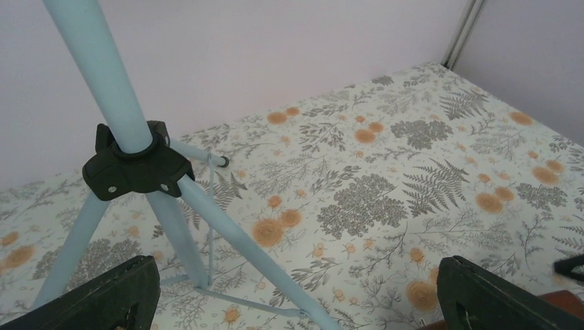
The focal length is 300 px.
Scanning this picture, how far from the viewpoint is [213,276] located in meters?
0.387

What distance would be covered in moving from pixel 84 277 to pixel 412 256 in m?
0.438

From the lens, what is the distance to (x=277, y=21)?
1.671 feet

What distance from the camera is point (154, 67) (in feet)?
1.508

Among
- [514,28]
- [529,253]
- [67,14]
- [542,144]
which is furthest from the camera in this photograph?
[514,28]

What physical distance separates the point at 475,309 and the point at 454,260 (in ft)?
0.045

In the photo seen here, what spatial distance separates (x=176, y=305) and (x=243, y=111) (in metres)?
0.373

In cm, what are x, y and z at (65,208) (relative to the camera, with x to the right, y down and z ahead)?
(-34.7, 6.8, 44.9)

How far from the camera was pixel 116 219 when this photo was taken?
17.27 inches

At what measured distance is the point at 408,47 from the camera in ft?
2.391

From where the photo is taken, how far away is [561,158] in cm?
56.3

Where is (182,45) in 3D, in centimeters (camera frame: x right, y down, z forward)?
(-17.0, -18.4, 45.8)

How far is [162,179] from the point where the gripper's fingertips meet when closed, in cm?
12.4

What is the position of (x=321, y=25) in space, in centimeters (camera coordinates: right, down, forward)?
(5.3, -26.1, 56.0)

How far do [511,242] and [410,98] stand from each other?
36.8cm

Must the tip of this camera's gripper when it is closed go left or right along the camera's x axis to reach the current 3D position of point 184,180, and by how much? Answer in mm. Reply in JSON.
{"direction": "left", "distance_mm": 70}

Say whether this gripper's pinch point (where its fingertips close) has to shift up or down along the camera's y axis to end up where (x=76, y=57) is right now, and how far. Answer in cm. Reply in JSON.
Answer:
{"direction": "up", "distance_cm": 8.4}

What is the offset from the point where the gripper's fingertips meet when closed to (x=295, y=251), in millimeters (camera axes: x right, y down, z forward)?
(2, 87, 320)

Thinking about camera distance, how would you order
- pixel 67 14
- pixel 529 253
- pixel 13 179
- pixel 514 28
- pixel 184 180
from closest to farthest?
pixel 67 14 → pixel 184 180 → pixel 529 253 → pixel 13 179 → pixel 514 28

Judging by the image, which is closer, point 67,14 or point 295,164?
point 67,14

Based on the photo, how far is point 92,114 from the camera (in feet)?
1.508

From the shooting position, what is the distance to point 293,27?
532 millimetres

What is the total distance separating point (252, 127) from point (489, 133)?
0.486 m

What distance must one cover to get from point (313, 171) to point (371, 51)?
1.113 ft

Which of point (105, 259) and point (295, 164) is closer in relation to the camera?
point (105, 259)

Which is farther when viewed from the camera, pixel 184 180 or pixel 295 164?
pixel 295 164

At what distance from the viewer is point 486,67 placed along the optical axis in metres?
0.754
